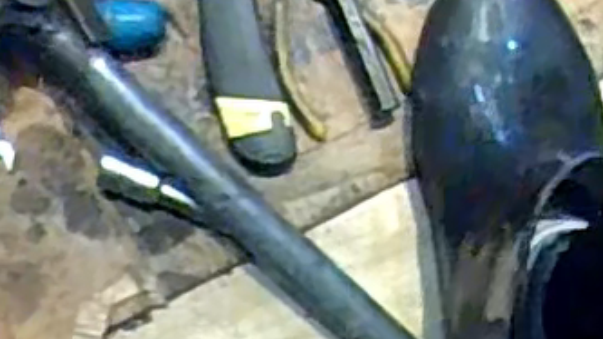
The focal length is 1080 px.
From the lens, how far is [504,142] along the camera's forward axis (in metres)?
0.549

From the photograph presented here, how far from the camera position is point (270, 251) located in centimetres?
56.5

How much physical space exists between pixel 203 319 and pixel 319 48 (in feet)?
0.540

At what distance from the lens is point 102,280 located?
58.7 centimetres

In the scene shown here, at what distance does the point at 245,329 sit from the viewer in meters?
0.596

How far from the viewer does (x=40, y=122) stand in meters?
0.598

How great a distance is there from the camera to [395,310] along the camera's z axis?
1.958 ft

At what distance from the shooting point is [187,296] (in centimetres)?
59.7

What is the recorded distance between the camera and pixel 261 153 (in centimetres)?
58.3

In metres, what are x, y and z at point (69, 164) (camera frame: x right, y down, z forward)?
(-0.129, -0.003, 0.598)

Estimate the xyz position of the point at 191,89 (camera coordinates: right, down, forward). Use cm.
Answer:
(-6.1, -4.4, 59.7)

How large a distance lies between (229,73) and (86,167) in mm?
96

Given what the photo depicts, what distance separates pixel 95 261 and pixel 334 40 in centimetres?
18.1

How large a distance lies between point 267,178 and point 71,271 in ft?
0.393

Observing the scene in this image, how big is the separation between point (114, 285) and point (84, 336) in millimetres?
32

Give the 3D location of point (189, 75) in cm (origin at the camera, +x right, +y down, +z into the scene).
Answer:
(-6.2, -5.2, 59.6)

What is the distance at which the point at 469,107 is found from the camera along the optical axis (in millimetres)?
555

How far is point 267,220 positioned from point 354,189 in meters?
0.060
